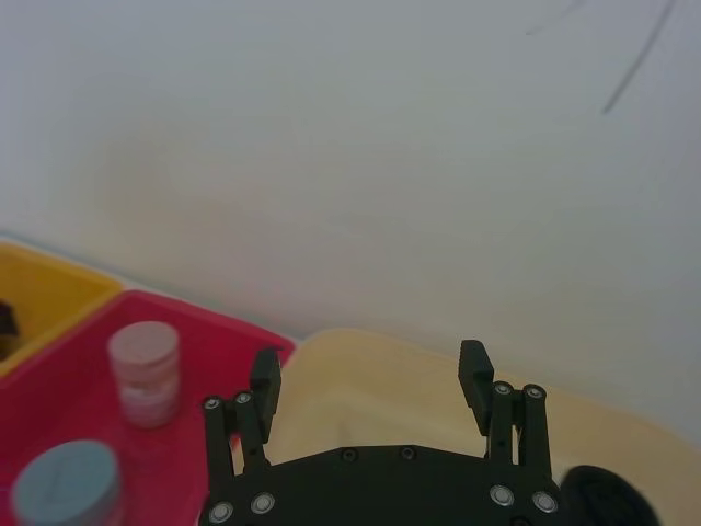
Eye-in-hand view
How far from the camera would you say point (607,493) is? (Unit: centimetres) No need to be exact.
The estimated depth of point (607,493) from the camera is 36 cm.
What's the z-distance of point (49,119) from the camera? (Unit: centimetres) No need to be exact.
Point (49,119) appears at a camera distance of 45 cm.
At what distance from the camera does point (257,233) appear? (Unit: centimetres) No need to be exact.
Point (257,233) is at a depth of 45 cm.
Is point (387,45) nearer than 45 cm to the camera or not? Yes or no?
yes
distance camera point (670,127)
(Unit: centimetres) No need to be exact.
The z-distance from the camera to point (670,127) is 30 cm.
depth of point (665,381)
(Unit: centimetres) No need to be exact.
In camera coordinates, point (665,381) has a depth of 39 cm.
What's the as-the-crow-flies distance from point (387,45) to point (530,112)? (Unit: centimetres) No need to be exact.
The straight-line distance between point (387,45) and point (530,112) is 12 cm.
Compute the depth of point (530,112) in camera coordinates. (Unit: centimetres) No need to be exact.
The camera is separated from point (530,112) by 33 cm.
